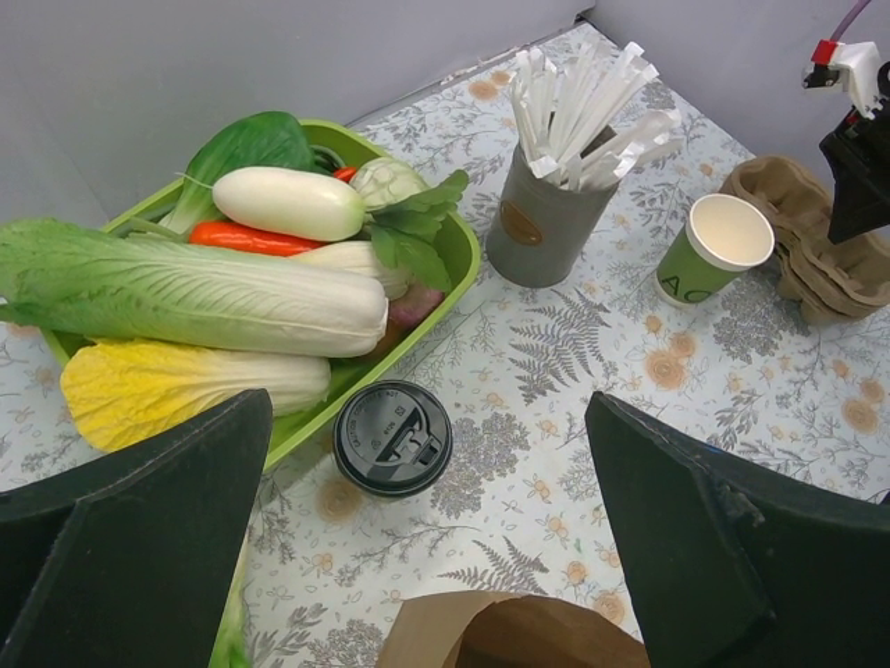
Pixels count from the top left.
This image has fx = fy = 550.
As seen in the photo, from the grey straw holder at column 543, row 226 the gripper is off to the left.
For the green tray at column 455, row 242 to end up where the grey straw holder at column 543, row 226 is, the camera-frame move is 8 cm right, 1 cm up and 2 cm back.
